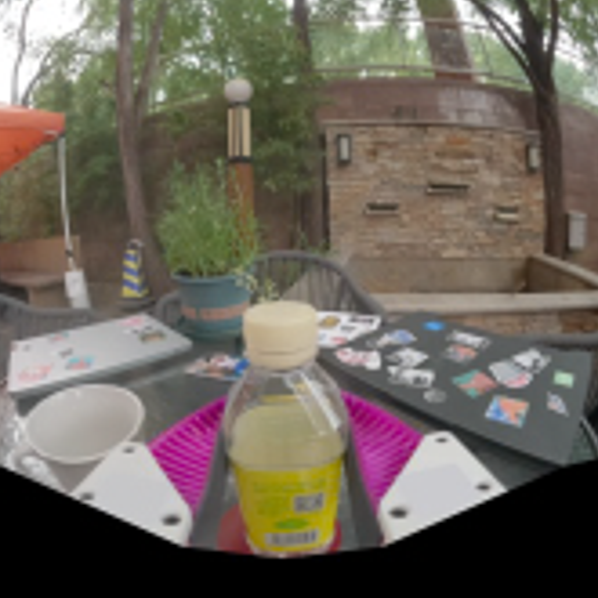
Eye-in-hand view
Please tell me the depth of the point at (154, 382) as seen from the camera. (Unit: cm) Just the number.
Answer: 38.9
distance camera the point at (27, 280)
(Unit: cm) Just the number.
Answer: 249.8
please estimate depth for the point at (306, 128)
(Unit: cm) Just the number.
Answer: 264.9
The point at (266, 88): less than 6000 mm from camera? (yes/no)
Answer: Yes
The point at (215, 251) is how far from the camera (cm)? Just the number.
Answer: 51.5
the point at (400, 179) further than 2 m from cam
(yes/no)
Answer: Yes
